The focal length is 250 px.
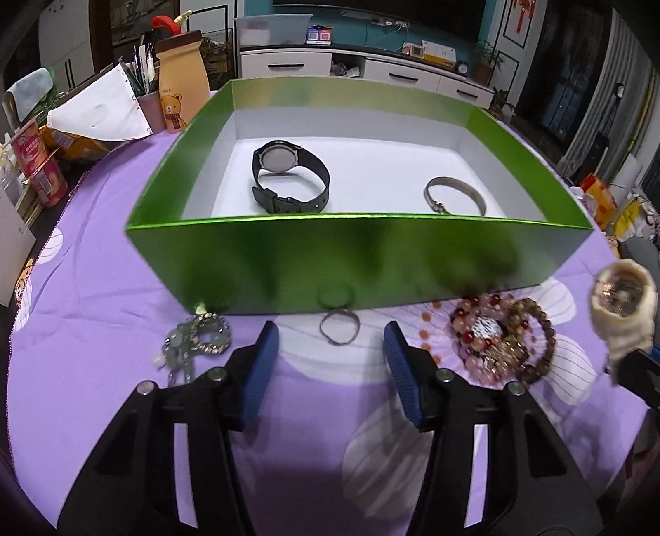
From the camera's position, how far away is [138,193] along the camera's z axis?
186 mm

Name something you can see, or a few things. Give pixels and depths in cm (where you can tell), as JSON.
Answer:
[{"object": "silver bangle", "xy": [456, 196]}, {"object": "black watch", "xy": [291, 177], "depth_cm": 20.7}, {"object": "green box", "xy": [359, 256], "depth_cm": 10.0}, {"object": "thin metal ring", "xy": [339, 327]}, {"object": "purple-clothed desk", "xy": [103, 322]}]

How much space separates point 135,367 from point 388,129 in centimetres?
31.1

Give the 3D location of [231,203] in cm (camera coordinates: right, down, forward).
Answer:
(-7.6, -4.5, 18.3)

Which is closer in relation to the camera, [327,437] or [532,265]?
[327,437]

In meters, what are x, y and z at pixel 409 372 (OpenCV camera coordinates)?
(0.029, 0.040, 0.082)

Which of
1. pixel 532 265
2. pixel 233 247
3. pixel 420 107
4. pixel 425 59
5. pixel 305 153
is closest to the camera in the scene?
pixel 233 247

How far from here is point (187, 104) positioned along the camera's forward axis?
0.236m

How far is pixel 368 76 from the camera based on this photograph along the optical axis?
1.416 meters

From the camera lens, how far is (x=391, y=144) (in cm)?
26.0

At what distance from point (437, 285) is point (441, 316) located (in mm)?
26

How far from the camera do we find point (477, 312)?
143 mm

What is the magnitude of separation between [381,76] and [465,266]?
1.870 meters

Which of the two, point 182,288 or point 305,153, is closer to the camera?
point 182,288

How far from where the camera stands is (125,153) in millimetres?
229

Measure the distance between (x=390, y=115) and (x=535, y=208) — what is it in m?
0.176

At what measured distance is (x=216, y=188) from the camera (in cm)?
18.3

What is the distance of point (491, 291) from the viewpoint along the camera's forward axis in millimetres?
150
